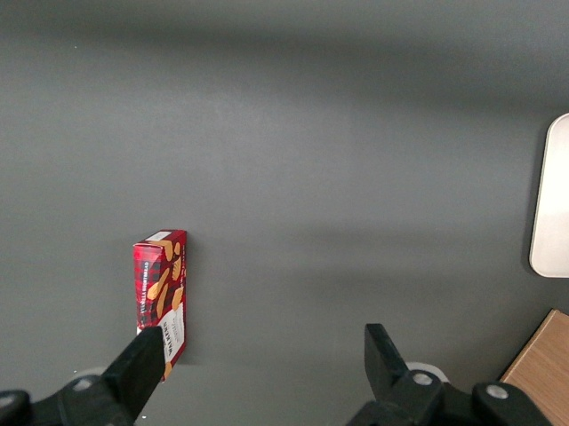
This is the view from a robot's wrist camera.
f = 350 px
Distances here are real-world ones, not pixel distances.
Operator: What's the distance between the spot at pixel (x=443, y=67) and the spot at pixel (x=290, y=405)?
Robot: That's roughly 59.5 cm.
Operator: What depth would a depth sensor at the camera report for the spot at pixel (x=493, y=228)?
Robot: Roughly 55.0 cm.
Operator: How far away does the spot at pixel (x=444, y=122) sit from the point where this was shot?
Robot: It's 52.3 cm away.
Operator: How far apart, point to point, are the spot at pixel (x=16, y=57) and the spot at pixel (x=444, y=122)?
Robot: Estimated: 64.1 cm.
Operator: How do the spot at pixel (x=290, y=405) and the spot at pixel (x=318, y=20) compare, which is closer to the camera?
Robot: The spot at pixel (x=318, y=20) is the nearer one.
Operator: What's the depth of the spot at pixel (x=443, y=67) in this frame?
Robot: Somewhere near 51.1 cm.
